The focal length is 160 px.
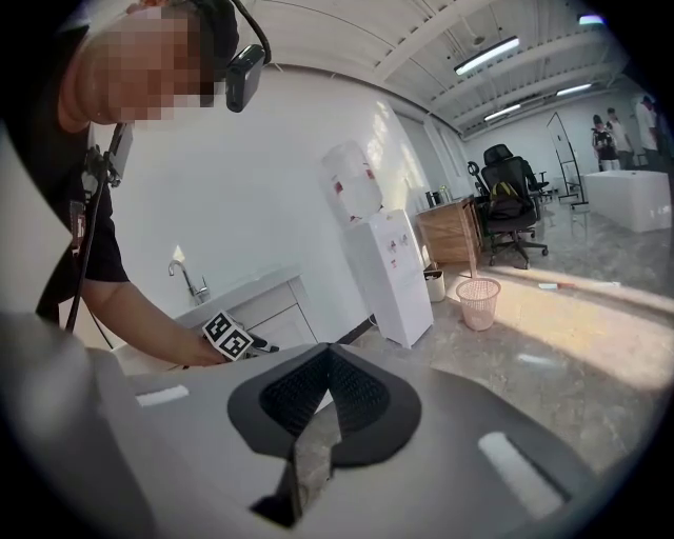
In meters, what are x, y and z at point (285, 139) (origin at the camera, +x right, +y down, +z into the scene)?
(-0.359, -0.999, 1.030)

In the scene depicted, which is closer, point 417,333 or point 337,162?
point 337,162

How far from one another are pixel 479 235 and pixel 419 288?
48.45 inches

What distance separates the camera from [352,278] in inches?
49.67

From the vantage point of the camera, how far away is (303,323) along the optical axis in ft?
1.91

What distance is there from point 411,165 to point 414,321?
77.04 inches

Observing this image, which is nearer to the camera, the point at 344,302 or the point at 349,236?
the point at 349,236

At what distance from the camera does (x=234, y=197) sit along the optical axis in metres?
0.88

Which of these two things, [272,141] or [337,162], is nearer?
[337,162]

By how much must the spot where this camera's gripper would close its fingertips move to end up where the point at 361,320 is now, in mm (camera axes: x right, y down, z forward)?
(260, 402, 1192)

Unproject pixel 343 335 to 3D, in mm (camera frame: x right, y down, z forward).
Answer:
(96, 548, 1215)

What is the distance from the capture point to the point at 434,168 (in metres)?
2.50

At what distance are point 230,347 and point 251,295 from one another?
0.20m

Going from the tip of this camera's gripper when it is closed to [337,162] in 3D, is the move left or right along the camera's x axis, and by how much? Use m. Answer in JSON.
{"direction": "right", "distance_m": 0.041}

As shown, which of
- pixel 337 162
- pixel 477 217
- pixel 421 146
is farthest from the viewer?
pixel 421 146

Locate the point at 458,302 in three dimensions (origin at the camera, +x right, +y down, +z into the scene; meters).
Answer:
(1.036, 0.293, 1.088)

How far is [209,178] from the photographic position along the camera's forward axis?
792 millimetres

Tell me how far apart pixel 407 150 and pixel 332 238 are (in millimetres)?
1818

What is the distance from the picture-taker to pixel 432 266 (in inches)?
64.48

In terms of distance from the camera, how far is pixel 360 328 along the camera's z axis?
128.9 cm

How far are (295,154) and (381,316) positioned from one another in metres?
1.36

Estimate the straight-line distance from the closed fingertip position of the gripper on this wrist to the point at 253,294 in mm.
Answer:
431

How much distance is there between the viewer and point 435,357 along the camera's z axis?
75.9 cm

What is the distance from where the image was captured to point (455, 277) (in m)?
1.44

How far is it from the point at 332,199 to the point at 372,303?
0.84 meters

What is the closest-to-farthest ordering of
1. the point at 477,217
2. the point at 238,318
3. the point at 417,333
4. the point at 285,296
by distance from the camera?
the point at 238,318, the point at 285,296, the point at 417,333, the point at 477,217

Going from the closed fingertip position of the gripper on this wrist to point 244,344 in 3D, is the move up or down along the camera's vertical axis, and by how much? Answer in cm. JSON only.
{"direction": "down", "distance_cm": 11.8}
